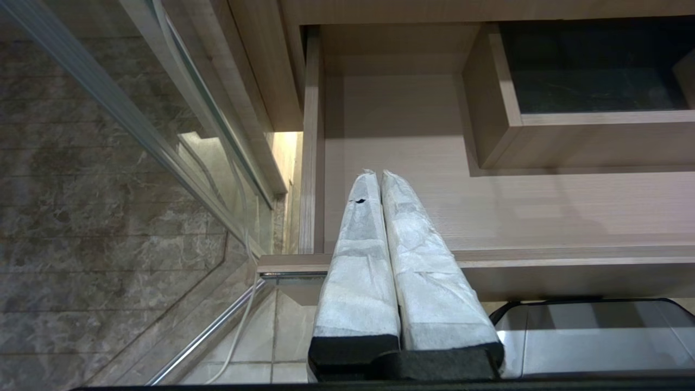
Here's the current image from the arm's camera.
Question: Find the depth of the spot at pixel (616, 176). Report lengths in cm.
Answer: 54.7 centimeters

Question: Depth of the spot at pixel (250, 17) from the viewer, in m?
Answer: 0.411 meters

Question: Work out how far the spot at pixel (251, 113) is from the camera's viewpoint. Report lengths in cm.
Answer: 49.9 centimeters

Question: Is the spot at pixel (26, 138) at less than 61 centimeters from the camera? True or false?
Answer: False

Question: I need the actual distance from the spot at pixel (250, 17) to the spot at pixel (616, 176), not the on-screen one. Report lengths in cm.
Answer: 59.2 centimeters

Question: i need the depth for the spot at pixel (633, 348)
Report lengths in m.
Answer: 0.457 meters

